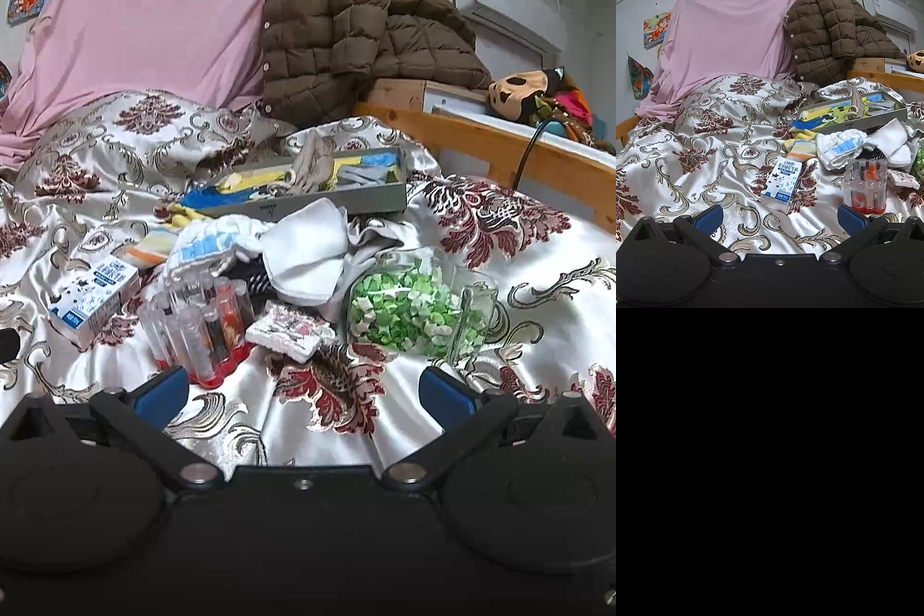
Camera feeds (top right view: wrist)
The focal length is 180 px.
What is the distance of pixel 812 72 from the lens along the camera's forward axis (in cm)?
86.5

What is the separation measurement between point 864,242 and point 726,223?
0.244 meters

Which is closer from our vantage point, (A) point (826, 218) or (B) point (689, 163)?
(A) point (826, 218)

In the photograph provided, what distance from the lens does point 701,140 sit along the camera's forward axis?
1.852ft

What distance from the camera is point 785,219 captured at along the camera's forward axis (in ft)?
0.882

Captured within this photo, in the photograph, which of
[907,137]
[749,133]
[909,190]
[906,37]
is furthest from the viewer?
[906,37]

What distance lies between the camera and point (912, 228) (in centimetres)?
6.5

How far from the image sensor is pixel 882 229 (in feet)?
0.232

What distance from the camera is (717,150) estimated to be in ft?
1.604

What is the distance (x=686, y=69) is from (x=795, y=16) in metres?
0.716

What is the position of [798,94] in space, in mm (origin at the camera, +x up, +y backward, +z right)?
(267, -759, 123)

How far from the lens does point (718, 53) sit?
3.237 feet

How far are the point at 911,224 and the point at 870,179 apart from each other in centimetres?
19.6

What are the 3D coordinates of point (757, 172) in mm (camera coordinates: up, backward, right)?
(-43, -419, -30)

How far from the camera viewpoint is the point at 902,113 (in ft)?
1.240

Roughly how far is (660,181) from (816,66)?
0.886 m

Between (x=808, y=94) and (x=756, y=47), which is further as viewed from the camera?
(x=756, y=47)

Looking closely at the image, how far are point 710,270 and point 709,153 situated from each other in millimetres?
461

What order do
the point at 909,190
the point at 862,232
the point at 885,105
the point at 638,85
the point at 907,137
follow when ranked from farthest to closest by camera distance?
the point at 638,85 > the point at 885,105 > the point at 907,137 > the point at 909,190 > the point at 862,232

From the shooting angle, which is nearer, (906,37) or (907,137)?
(907,137)

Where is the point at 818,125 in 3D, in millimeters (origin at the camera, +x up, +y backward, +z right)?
(99, -581, 163)

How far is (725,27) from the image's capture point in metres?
0.938

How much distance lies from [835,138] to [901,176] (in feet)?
0.548
